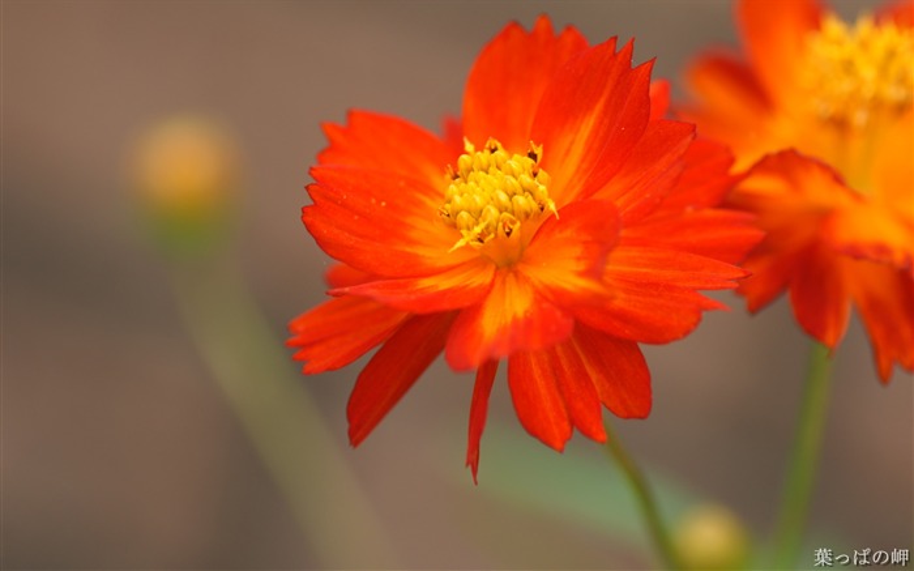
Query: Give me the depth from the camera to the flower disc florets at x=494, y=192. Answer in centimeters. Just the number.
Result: 19.1
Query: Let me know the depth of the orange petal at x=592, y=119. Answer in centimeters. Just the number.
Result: 18.5
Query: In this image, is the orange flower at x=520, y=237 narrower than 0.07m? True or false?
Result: True.
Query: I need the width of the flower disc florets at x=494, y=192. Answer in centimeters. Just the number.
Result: 1.3
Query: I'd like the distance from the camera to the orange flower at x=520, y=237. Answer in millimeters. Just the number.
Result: 191
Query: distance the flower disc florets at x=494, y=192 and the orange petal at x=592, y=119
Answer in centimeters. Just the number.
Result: 1.3
